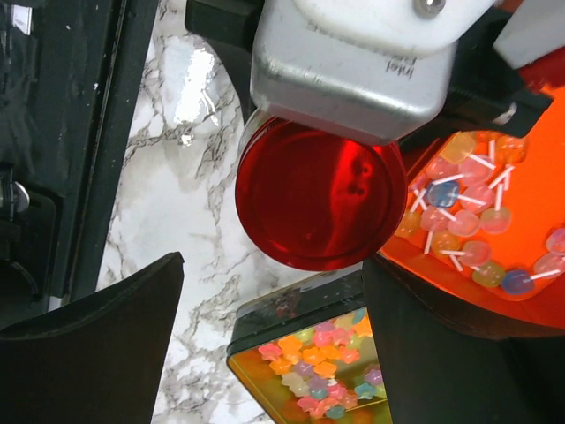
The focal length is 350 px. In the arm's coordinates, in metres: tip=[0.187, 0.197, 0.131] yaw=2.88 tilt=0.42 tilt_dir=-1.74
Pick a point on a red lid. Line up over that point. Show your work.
Red lid: at (320, 196)
Spot straight below the gripper: (282, 170)
Offset right in the picture ≈ 0.019 m
Offset up in the picture ≈ 0.037 m (measured in the arm's xy plane; from this camera angle, the point appears below the landing spot)
Picture right, in the arm's axes = (cos(yaw), sin(yaw)) = (cos(2.88), sin(2.88)) = (-0.966, 0.259)
Picture up, in the arm's axes = (-sin(yaw), cos(yaw)) = (-0.259, -0.966)
Move = offset right × picture right + offset up × picture up = 0.019 × (-0.966, 0.259) + 0.037 × (-0.259, -0.966) = (-0.028, -0.031) m
Target = tip + move = (0.187, 0.197) + (-0.028, -0.031) = (0.159, 0.166) m
Length of the move = √((-0.028)² + (-0.031)²) = 0.042 m
Lined up before the move (within 0.02 m)? 0.042 ≥ 0.02, so no
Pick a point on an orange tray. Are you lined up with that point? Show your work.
Orange tray: at (534, 199)
Spot straight below the gripper: (282, 170)
Offset right in the picture ≈ 0.184 m
Offset up in the picture ≈ -0.019 m
Picture right, in the arm's axes = (cos(yaw), sin(yaw)) = (cos(2.88), sin(2.88)) = (-0.966, 0.259)
Picture up, in the arm's axes = (-sin(yaw), cos(yaw)) = (-0.259, -0.966)
Move = offset right × picture right + offset up × picture up = 0.184 × (-0.966, 0.259) + (-0.019) × (-0.259, -0.966) = (-0.173, 0.066) m
Target = tip + move = (0.187, 0.197) + (-0.173, 0.066) = (0.014, 0.263) m
Length of the move = √((-0.173)² + 0.066²) = 0.185 m
Lined up (within 0.02 m)? 0.185 ≥ 0.02, so no
